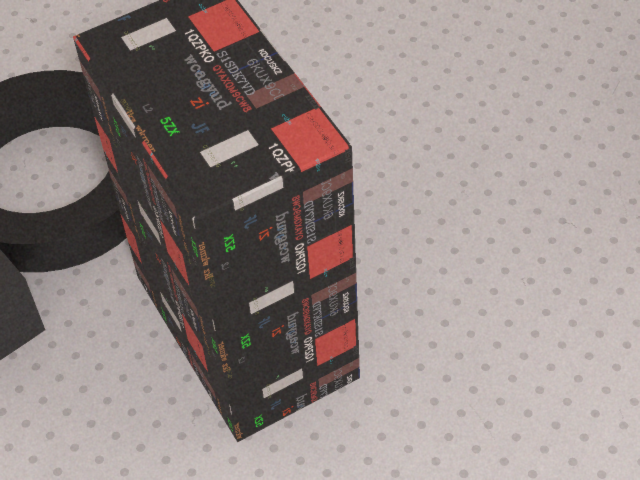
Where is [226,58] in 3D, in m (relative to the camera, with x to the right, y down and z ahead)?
(-0.036, -0.069, 0.509)

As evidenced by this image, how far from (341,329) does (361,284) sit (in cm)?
7.6

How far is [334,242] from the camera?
1.713ft

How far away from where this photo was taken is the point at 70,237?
643 mm

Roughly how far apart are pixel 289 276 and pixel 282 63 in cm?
8.3

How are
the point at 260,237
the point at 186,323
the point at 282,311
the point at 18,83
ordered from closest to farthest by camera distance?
1. the point at 260,237
2. the point at 282,311
3. the point at 186,323
4. the point at 18,83

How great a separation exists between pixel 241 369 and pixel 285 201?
3.92 inches

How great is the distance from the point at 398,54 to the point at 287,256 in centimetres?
25.6

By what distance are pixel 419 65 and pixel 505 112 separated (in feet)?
0.19

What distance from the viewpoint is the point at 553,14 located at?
75.0 cm

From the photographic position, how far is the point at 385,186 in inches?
26.88

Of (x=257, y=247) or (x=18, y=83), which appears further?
(x=18, y=83)

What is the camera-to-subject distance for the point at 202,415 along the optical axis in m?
0.61

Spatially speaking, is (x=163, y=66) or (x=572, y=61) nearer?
(x=163, y=66)

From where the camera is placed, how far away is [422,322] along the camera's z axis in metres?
0.63

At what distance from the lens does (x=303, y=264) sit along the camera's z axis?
0.52 m

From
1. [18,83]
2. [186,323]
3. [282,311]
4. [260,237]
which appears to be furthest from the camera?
[18,83]

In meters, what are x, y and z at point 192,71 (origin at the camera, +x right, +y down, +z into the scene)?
(-0.048, -0.064, 0.506)

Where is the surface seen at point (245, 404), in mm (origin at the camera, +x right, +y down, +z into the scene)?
(-32, 71, 578)

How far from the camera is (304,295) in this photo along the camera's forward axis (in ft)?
1.77

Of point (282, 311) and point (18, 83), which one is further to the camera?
point (18, 83)

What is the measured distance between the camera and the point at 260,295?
52.2 centimetres

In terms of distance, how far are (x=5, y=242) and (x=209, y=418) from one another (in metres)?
0.13
